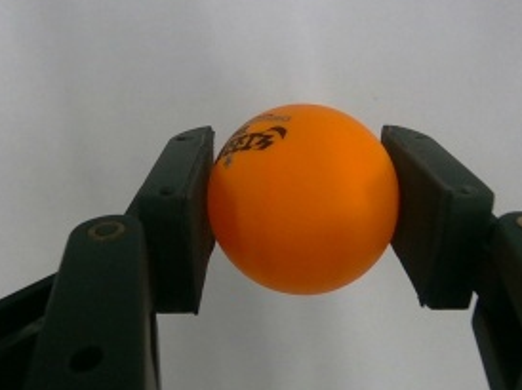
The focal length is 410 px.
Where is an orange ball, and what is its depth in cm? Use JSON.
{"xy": [303, 181], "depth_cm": 8.1}
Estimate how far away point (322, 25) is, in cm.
17.0
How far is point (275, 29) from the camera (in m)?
0.170
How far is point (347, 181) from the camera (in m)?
0.081
